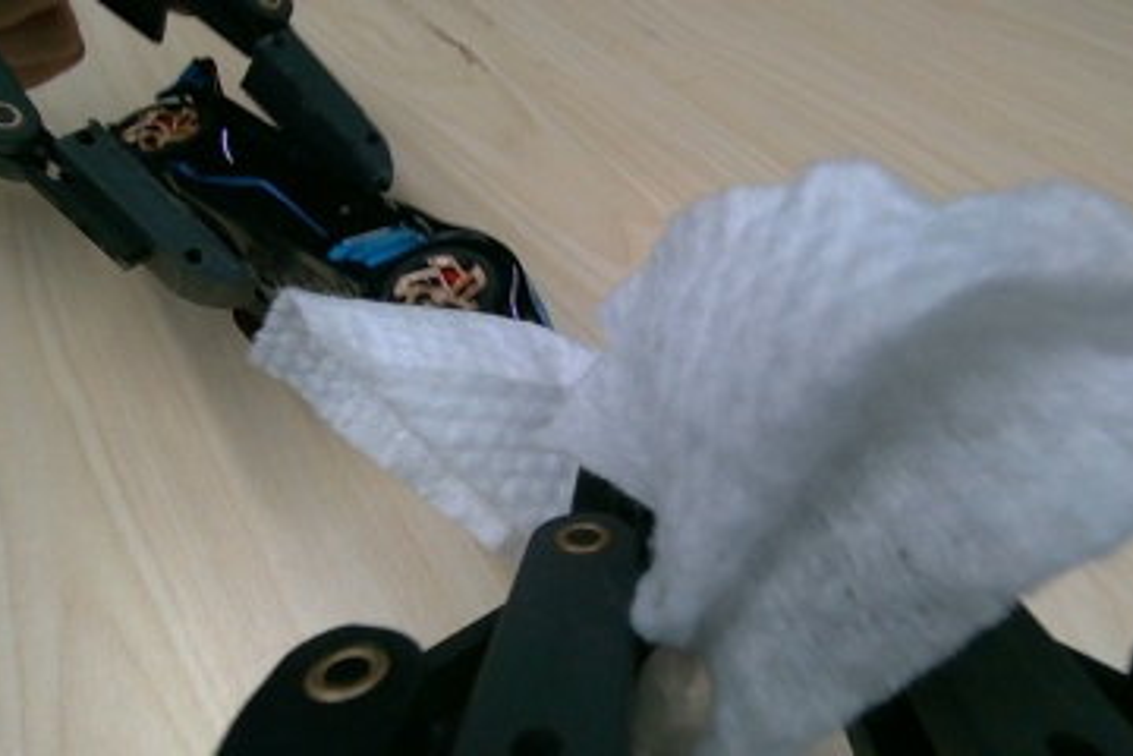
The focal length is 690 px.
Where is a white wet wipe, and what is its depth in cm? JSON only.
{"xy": [857, 426], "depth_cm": 6.2}
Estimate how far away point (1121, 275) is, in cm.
5.5
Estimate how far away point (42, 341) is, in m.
0.200
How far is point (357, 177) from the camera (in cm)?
16.4
